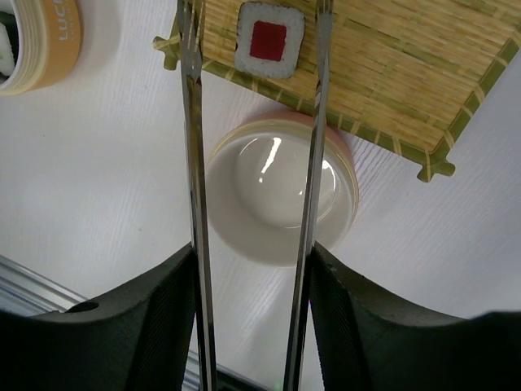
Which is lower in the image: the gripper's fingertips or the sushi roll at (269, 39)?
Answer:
the gripper's fingertips
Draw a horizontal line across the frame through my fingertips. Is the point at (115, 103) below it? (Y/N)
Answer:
N
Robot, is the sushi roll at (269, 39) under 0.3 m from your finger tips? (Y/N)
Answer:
Y
